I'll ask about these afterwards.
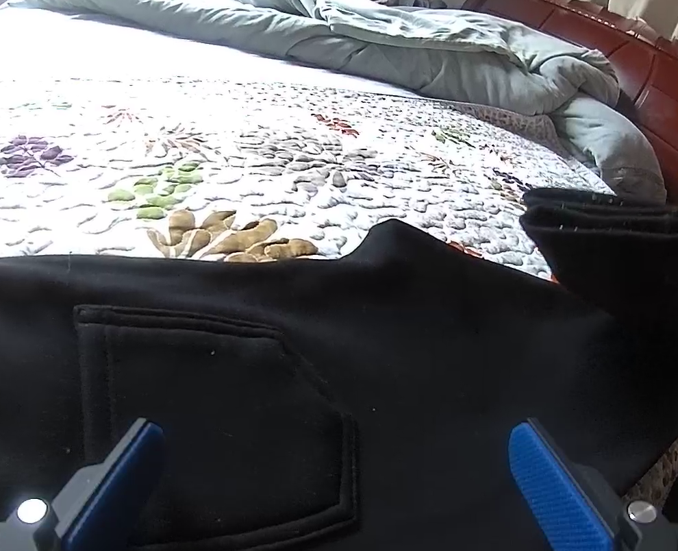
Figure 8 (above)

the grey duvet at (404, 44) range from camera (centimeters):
89.0
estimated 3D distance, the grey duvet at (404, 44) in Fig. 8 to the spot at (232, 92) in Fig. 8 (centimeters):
53.6
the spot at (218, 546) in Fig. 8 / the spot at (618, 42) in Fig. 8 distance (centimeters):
173.1
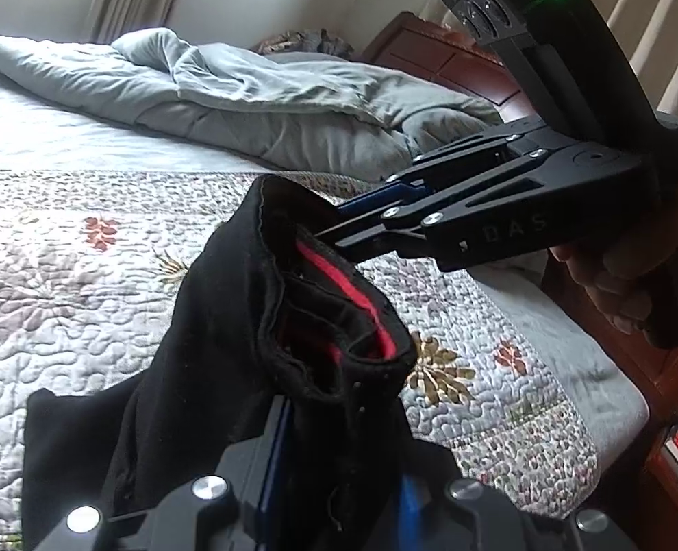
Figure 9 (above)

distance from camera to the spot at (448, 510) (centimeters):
7.2
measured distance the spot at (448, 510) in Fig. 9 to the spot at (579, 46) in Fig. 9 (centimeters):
14.6
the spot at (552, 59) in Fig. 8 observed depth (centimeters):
94.8
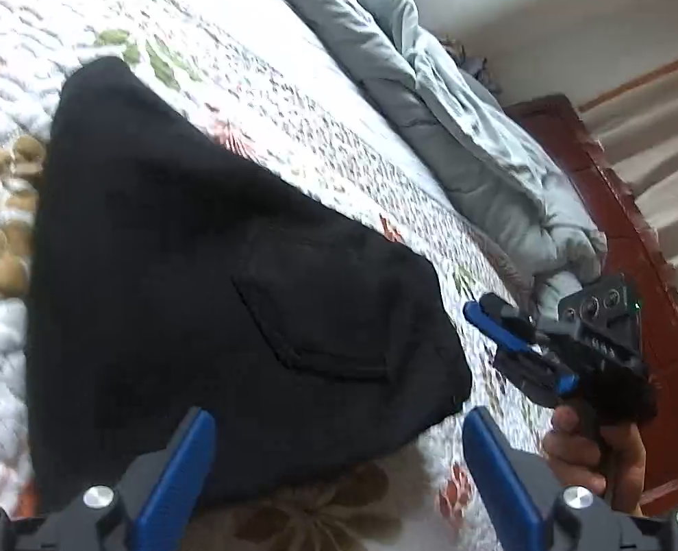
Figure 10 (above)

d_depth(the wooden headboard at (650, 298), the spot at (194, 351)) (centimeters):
107.2
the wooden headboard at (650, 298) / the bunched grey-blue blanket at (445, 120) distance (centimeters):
103.6
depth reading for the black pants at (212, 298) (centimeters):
17.4
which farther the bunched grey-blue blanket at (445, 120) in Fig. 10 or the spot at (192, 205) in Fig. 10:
bunched grey-blue blanket at (445, 120) in Fig. 10
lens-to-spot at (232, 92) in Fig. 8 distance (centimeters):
56.0
